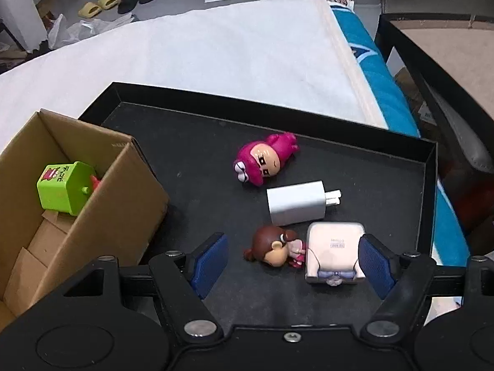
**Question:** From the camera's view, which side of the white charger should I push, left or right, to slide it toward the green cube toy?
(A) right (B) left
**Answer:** A

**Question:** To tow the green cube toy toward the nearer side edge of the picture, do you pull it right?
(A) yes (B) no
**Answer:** B

